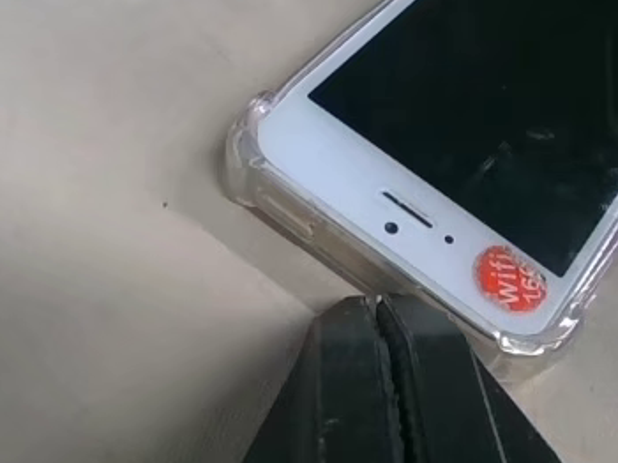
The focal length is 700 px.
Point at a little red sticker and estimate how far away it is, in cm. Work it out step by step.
Pixel: (512, 280)
Endpoints: (478, 259), (540, 305)
Apparent size = √((540 − 478)² + (305 − 259)²) = 77 px
Physical size ≈ 1.2 cm
Distance = focal length × physical size ÷ apparent size = 700 × 1.2 ÷ 77 = 10.9 cm
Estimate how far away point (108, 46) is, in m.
0.120
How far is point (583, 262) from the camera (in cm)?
10.9
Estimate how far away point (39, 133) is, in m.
0.109
